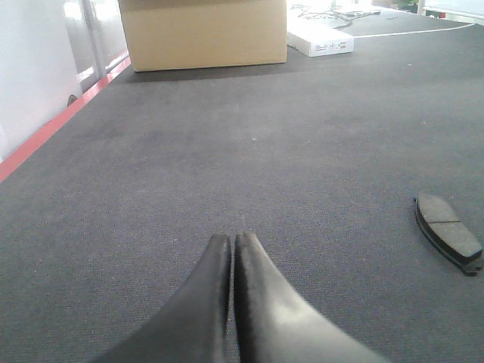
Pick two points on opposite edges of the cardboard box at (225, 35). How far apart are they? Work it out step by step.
Physical span ~ 45.8 cm
Endpoints: (125, 35), (286, 35)
Span in pixels = 286 - 125 = 161 px
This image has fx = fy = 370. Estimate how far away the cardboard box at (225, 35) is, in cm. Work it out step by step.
Distance = focal length * physical span / span in pixels = 370 * 45.8 / 161 = 105.3 cm
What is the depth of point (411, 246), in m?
0.35
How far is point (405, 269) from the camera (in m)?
0.33
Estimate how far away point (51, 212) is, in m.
0.45
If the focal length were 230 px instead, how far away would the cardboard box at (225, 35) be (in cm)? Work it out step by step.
Distance = focal length * physical span / span in pixels = 230 * 45.8 / 161 = 65.4 cm
